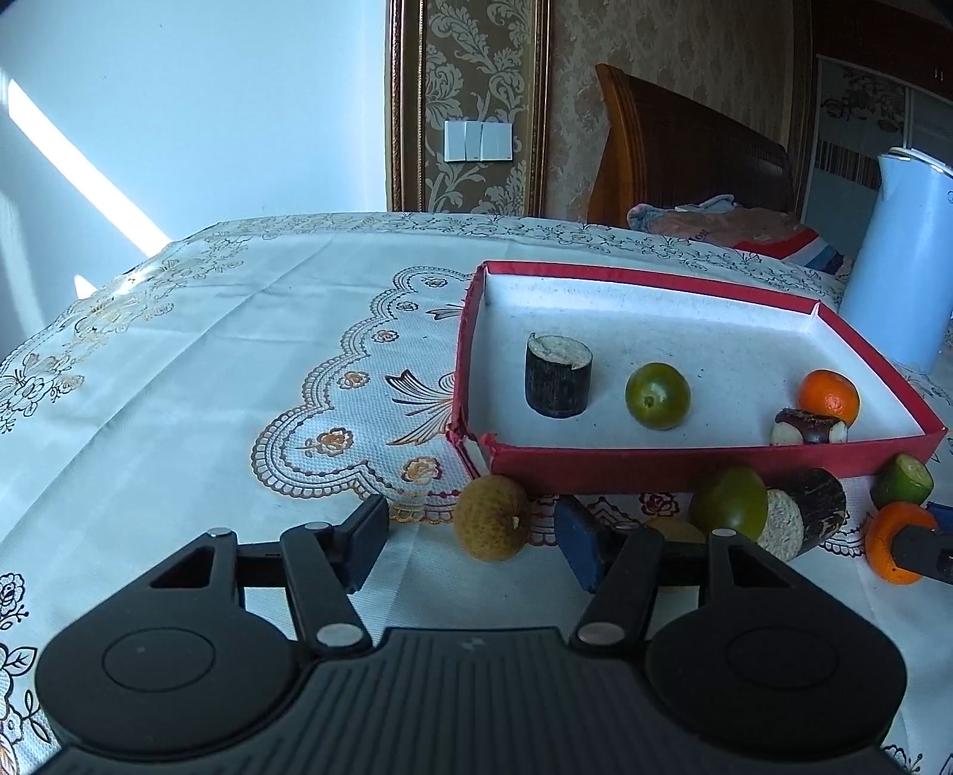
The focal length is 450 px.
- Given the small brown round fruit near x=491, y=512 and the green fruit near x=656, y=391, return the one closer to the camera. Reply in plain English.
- The small brown round fruit near x=491, y=512 and the green fruit near x=656, y=391 differ in depth, and the closer of them is the small brown round fruit.
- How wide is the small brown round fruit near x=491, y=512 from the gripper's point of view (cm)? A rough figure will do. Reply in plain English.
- The estimated width of the small brown round fruit near x=491, y=512 is 3 centimeters.
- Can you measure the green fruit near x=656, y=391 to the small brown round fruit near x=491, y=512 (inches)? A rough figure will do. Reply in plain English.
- Between the green fruit near x=656, y=391 and the small brown round fruit near x=491, y=512, the distance is 4 inches.
